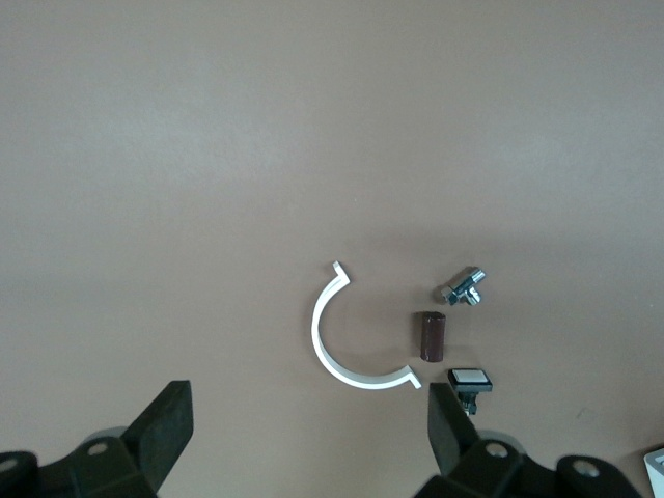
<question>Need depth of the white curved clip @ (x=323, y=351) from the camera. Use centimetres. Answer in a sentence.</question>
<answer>It's 52.5 cm away.</answer>
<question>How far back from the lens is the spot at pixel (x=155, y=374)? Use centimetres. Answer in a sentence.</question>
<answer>The depth is 54.7 cm.</answer>
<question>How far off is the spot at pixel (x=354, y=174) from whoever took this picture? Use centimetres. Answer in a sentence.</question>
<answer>The depth is 50.6 cm.</answer>
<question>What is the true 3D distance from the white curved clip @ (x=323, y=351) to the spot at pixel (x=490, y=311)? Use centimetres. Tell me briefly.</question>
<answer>Approximately 23.0 cm.</answer>
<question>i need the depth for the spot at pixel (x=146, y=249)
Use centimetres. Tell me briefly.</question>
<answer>Roughly 51.8 cm.</answer>
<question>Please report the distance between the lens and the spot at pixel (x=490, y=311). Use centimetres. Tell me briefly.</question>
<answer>Roughly 53.9 cm.</answer>
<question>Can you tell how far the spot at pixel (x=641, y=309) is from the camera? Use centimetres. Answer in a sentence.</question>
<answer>Its depth is about 54.3 cm.</answer>
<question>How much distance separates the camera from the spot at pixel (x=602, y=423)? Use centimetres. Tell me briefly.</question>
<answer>57.0 cm from the camera.</answer>
